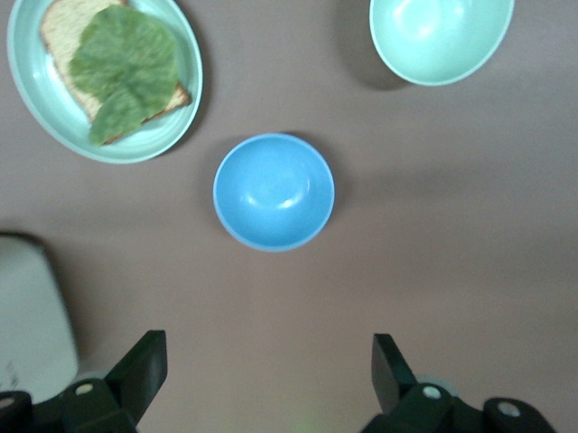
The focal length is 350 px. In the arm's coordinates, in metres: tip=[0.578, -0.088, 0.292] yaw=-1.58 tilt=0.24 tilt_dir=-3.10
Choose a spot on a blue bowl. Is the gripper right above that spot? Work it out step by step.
Blue bowl: pixel (273, 191)
Going straight down, the gripper lands at: (280, 195)
Offset right in the picture ≈ -0.008 m
Offset up in the picture ≈ 0.005 m
Picture right, in the arm's axes = (cos(yaw), sin(yaw)) = (cos(-1.58), sin(-1.58)) = (-0.009, -1.000)
Picture up, in the arm's axes = (-sin(yaw), cos(yaw)) = (1.000, -0.009)
Move = offset right * picture right + offset up * picture up = -0.008 * (-0.009, -1.000) + 0.005 * (1.000, -0.009) = (0.005, 0.008) m
New position = tip + move = (0.578, -0.088) + (0.005, 0.008) = (0.583, -0.080) m
Distance to move = sqrt(0.005^2 + 0.008^2) = 0.009 m
Lined up (within 0.02 m)? 0.009 < 0.02, so yes
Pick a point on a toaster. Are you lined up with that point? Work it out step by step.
Toaster: pixel (32, 316)
Going straight down, the gripper lands at: (280, 195)
Offset right in the picture ≈ -0.307 m
Offset up in the picture ≈ -0.132 m
Picture right, in the arm's axes = (cos(yaw), sin(yaw)) = (cos(-1.58), sin(-1.58)) = (-0.009, -1.000)
Picture up, in the arm's axes = (-sin(yaw), cos(yaw)) = (1.000, -0.009)
Move = offset right * picture right + offset up * picture up = -0.307 * (-0.009, -1.000) + (-0.132) * (1.000, -0.009) = (-0.129, 0.308) m
New position = tip + move = (0.578, -0.088) + (-0.129, 0.308) = (0.449, 0.220) m
Distance to move = sqrt((-0.129)^2 + 0.308^2) = 0.334 m
Lined up (within 0.02 m)? 0.334 >= 0.02, so no
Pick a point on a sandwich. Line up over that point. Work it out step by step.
Sandwich: pixel (125, 68)
Going straight down, the gripper lands at: (280, 195)
Offset right in the picture ≈ -0.158 m
Offset up in the picture ≈ 0.149 m
Picture right, in the arm's axes = (cos(yaw), sin(yaw)) = (cos(-1.58), sin(-1.58)) = (-0.009, -1.000)
Picture up, in the arm's axes = (-sin(yaw), cos(yaw)) = (1.000, -0.009)
Move = offset right * picture right + offset up * picture up = -0.158 * (-0.009, -1.000) + 0.149 * (1.000, -0.009) = (0.150, 0.157) m
New position = tip + move = (0.578, -0.088) + (0.150, 0.157) = (0.728, 0.069) m
Distance to move = sqrt(0.150^2 + 0.157^2) = 0.217 m
Lined up before the move (within 0.02 m)? 0.217 >= 0.02, so no
